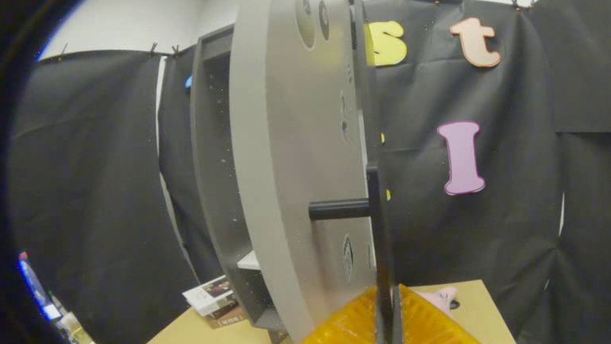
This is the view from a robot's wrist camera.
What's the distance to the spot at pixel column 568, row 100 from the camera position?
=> 543 mm
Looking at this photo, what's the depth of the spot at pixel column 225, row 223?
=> 615 mm
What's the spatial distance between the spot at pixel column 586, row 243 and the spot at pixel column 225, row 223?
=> 1228 mm
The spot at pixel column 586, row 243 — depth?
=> 463 mm
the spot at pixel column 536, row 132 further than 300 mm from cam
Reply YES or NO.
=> YES
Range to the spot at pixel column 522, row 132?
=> 722 mm
